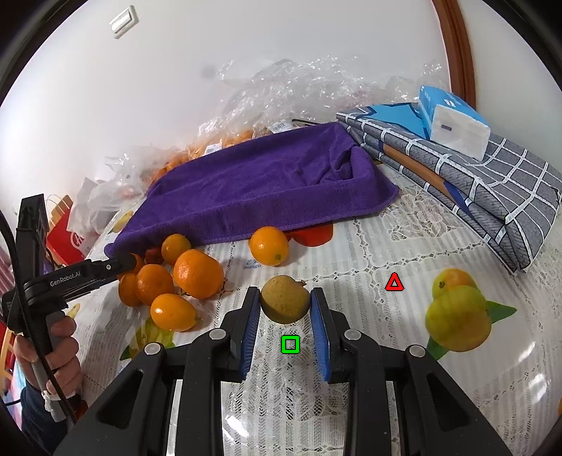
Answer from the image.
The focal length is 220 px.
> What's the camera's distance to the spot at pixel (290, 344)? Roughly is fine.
5 inches
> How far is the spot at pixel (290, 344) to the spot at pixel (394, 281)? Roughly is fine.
3 inches
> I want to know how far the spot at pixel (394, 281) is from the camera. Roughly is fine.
5 inches
